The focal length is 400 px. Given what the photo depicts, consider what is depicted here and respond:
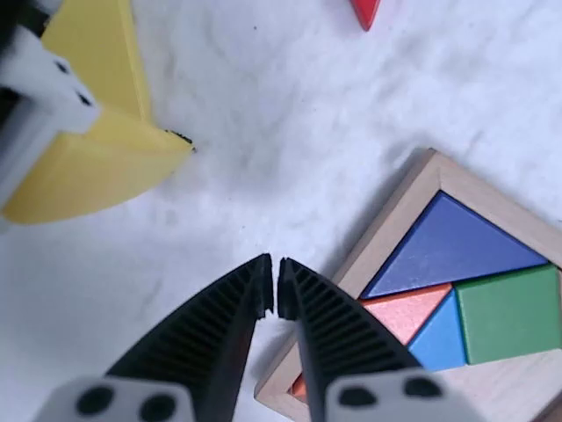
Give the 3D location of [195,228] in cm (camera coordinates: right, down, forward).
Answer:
(-3.1, 0.9, 15.4)

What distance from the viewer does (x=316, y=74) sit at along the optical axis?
0.14 m

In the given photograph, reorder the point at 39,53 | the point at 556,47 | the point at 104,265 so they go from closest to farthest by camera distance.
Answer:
the point at 39,53 → the point at 556,47 → the point at 104,265

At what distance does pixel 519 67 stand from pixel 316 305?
10.4cm

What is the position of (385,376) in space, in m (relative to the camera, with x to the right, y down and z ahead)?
(0.021, 0.033, 0.077)

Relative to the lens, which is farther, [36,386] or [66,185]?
[36,386]

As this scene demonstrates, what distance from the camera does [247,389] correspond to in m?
0.17

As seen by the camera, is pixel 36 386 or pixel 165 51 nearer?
pixel 165 51

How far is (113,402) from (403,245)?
10.3 cm

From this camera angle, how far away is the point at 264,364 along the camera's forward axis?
0.561ft

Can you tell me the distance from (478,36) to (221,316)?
4.67 inches

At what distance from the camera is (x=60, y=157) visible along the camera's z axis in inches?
3.35

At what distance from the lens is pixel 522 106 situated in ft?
0.45

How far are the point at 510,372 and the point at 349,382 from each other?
12.2cm

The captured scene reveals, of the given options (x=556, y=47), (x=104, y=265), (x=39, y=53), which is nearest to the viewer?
(x=39, y=53)

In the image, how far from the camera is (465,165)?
0.14 metres

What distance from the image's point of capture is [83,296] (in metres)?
0.17

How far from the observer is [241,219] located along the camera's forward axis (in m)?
0.15

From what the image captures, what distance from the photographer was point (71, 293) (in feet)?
0.54

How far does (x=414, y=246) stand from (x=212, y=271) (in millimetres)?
77

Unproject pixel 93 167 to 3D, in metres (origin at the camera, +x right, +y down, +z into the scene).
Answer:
(-0.043, -0.009, 0.093)

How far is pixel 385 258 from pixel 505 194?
0.149 ft

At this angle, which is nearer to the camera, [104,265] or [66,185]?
[66,185]
